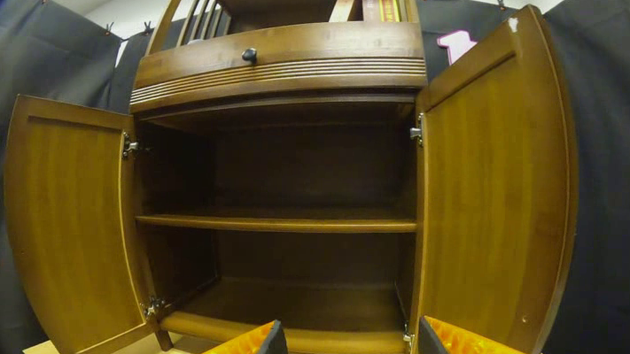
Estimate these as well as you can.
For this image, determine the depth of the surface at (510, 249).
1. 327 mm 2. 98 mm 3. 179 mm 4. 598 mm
3
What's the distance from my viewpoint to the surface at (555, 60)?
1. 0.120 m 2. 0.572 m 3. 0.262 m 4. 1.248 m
1
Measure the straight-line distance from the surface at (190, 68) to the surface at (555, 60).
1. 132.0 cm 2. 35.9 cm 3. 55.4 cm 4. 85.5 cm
3
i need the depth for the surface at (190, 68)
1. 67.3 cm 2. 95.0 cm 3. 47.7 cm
3
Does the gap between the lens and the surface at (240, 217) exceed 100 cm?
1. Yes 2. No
2
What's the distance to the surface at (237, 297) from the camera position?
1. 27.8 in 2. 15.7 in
1
